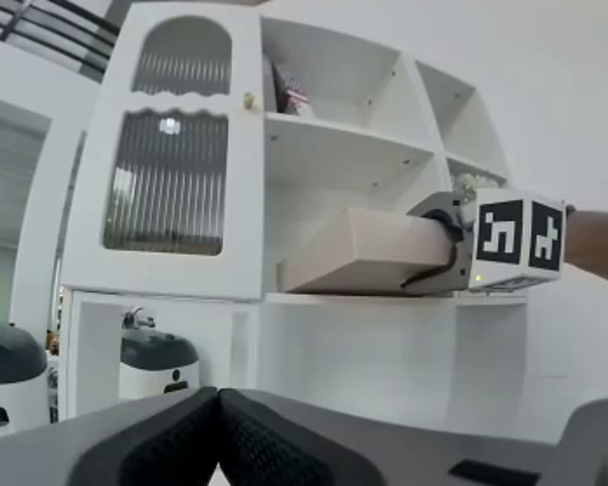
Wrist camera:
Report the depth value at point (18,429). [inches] 14.3 inches.
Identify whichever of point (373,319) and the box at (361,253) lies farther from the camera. Point (373,319).
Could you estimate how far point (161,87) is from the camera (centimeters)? 37.9 centimeters.
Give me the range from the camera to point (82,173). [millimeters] 299 millimeters.
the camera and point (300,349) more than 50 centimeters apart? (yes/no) Yes.
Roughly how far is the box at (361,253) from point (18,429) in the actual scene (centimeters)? 103.2 centimeters.
